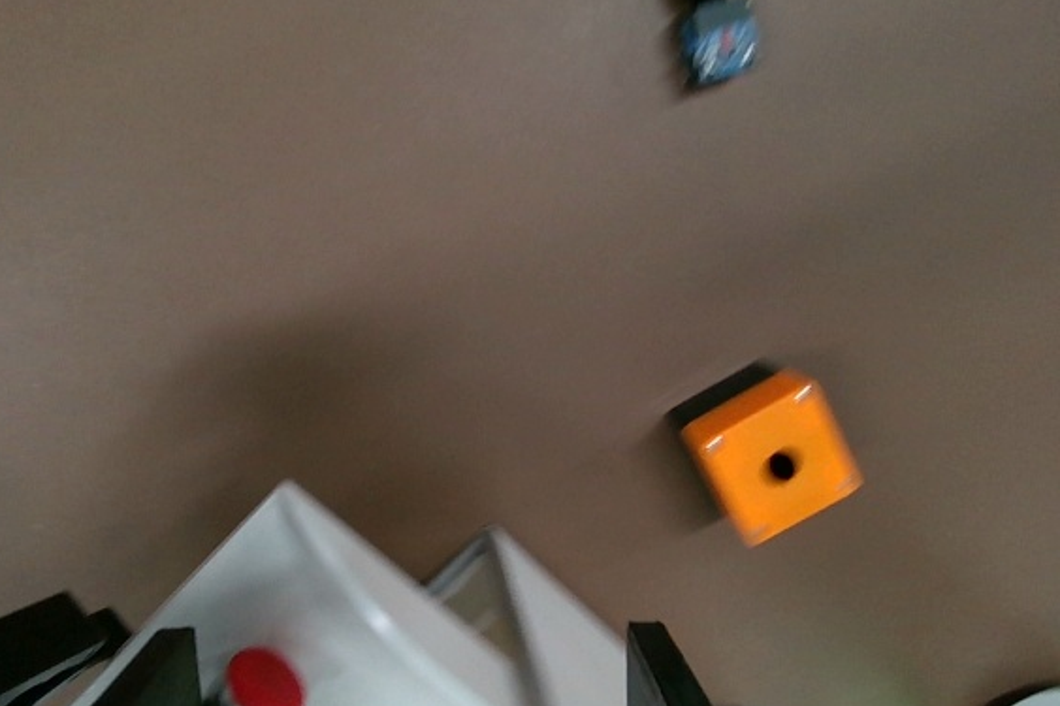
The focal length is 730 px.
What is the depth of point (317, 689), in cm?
33.5
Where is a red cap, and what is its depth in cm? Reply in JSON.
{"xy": [266, 689], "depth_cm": 31.0}
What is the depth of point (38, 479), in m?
0.464
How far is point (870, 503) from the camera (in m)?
0.510
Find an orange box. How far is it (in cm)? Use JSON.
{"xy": [761, 433], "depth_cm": 42.4}
